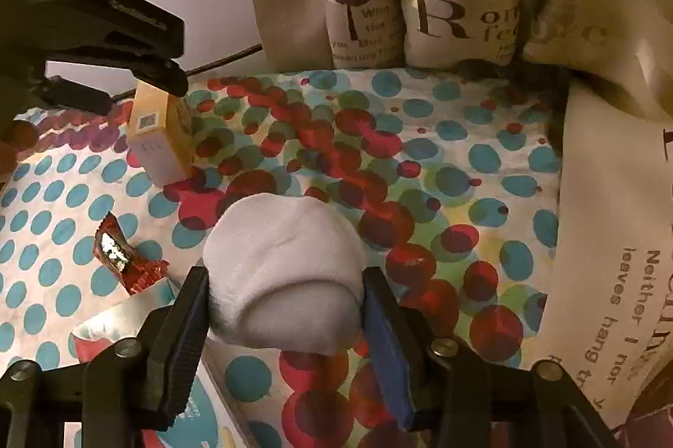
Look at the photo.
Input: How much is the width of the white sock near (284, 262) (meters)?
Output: approx. 0.049 meters
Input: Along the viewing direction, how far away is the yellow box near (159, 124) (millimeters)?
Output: approx. 229 millimeters
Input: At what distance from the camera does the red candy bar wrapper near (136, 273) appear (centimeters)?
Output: approx. 20.2 centimeters
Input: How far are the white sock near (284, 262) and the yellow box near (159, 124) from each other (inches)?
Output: approx. 6.2 inches
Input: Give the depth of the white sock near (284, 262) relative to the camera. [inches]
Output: approx. 4.2 inches
